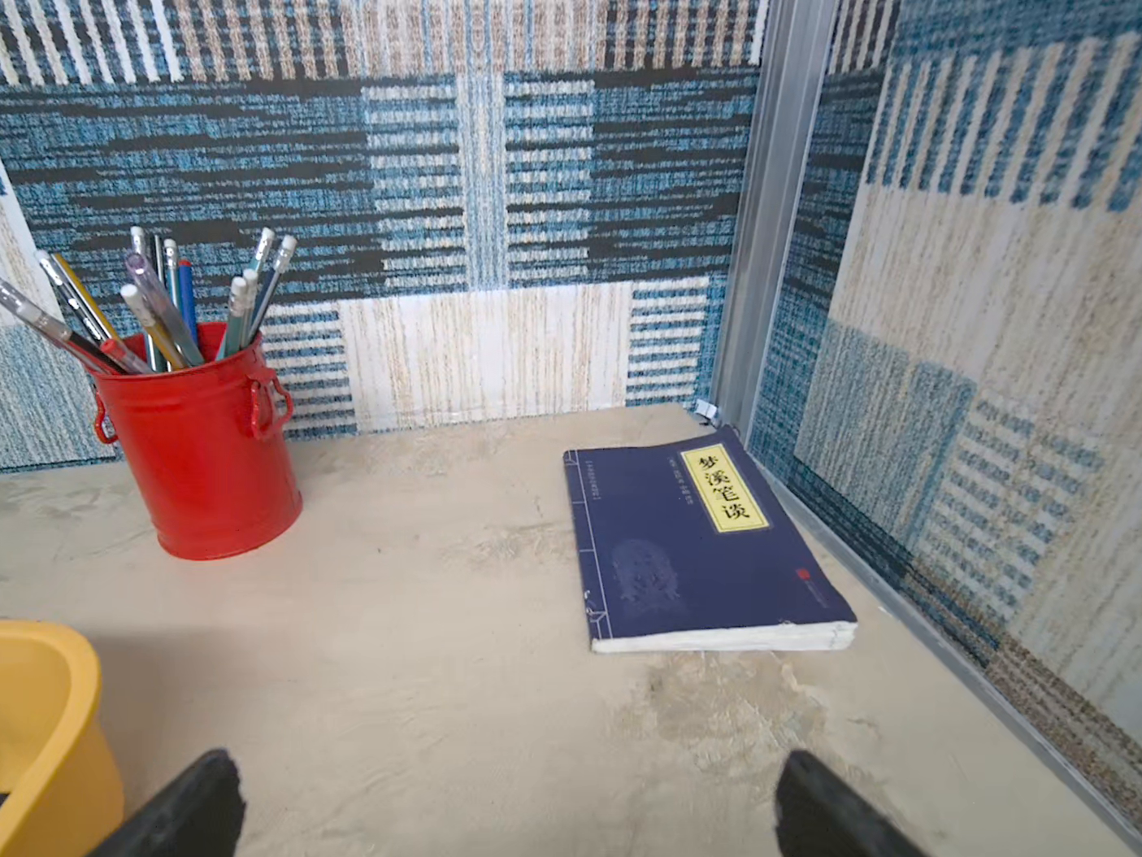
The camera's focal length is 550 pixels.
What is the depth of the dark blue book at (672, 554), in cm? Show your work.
Real size: about 13.0 cm
Opposite edges: (581, 568), (799, 535)
Size in the image = sqrt((799 - 581)^2 + (568 - 535)^2) = 220 px
Depth = focal length * real size / size in the image = 550 * 13.0 / 220 = 32.5 cm
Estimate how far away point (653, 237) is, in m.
0.466
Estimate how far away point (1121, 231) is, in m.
0.232
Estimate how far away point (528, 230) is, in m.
0.451
